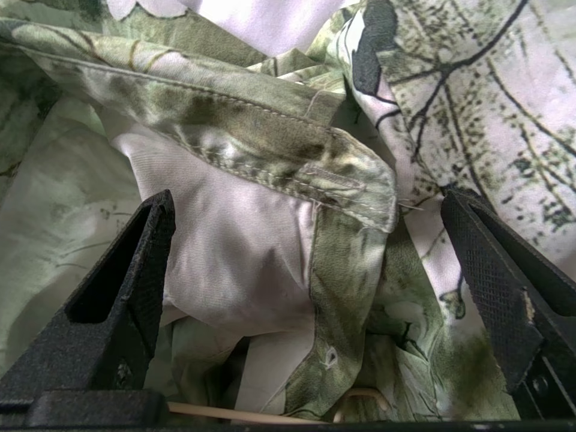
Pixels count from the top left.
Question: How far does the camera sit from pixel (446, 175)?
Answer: 4.9 inches

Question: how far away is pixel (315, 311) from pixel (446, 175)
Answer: 2.6 inches

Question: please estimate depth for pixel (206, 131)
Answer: 5.1 inches

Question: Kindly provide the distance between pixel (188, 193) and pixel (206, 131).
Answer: 0.9 inches

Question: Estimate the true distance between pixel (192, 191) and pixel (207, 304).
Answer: 1.6 inches

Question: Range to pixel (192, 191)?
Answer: 5.3 inches

